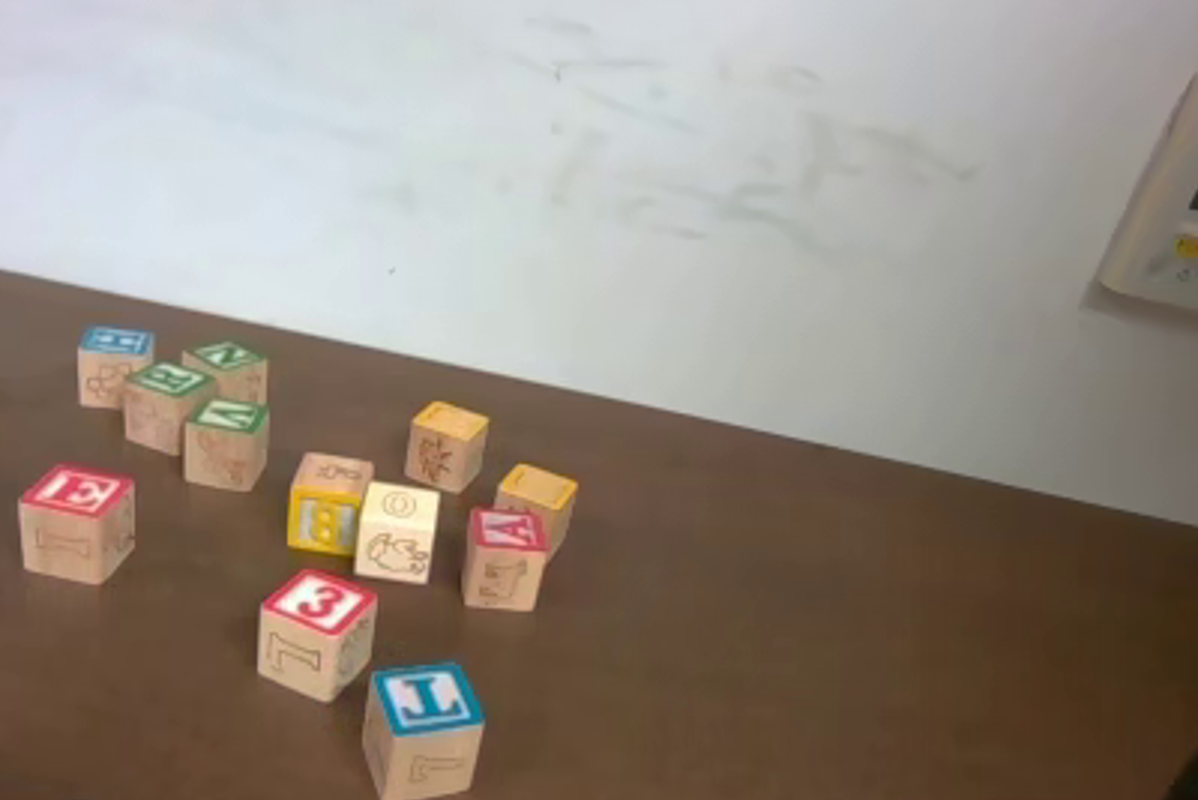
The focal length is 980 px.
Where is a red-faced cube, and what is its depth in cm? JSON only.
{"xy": [76, 507], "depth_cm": 35.2}
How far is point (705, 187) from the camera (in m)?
0.56
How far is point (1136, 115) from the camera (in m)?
0.54
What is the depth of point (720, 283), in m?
0.59
